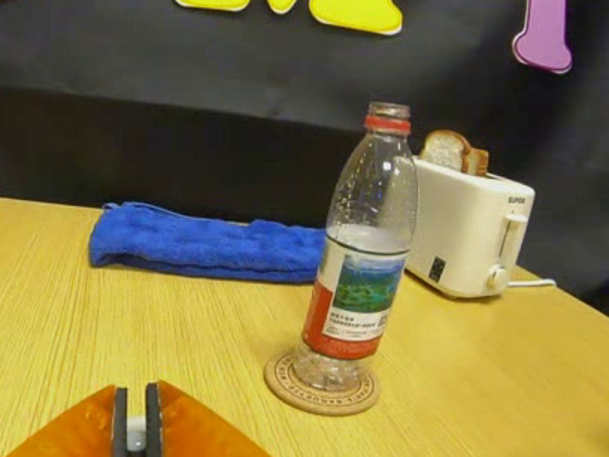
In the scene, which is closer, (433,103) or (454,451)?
(454,451)

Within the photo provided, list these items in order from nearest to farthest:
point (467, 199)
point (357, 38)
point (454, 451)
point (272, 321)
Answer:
point (454, 451), point (272, 321), point (467, 199), point (357, 38)

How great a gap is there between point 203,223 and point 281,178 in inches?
6.25

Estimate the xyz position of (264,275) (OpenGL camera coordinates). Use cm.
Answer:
(-4.2, -5.8, -51.7)

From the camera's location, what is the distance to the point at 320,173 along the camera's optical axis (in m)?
0.699

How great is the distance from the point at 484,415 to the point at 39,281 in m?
0.404

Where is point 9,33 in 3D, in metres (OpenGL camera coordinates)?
(-0.393, 0.316, -0.520)

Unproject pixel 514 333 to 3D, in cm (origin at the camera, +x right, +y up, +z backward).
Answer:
(24.5, -13.1, -49.1)

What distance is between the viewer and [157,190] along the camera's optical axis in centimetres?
64.7

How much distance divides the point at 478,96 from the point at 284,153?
33.8cm

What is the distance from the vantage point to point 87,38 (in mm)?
556

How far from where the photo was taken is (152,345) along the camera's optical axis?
0.339 meters

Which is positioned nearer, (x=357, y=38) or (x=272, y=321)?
(x=272, y=321)

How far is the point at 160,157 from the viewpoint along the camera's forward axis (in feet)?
2.066

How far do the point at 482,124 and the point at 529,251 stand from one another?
26.2 centimetres

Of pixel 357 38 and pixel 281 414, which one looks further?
pixel 357 38

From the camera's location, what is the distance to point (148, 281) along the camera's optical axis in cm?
44.9

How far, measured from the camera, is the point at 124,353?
0.317 metres

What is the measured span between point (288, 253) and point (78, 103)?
0.363 metres

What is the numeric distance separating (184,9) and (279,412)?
0.578 meters

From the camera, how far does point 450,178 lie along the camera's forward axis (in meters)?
0.554

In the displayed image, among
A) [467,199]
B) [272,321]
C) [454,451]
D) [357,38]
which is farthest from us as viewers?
[357,38]

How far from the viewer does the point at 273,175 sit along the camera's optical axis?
68.2 centimetres
